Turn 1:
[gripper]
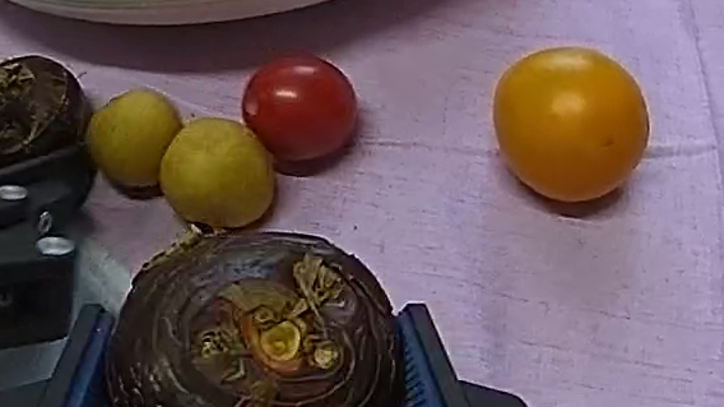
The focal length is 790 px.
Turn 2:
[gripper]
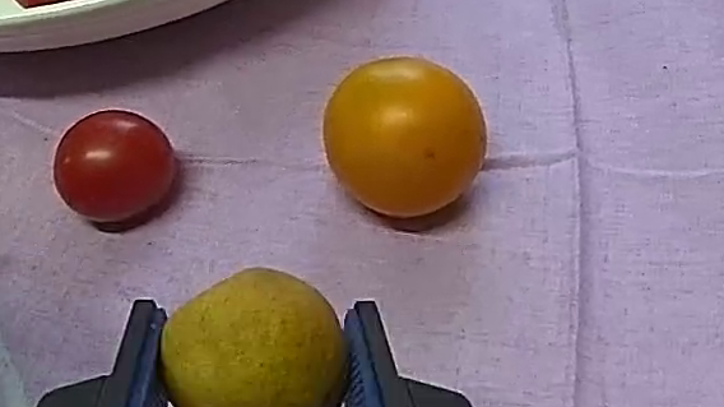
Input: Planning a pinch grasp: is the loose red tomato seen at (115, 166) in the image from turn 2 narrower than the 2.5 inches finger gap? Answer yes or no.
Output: Yes.
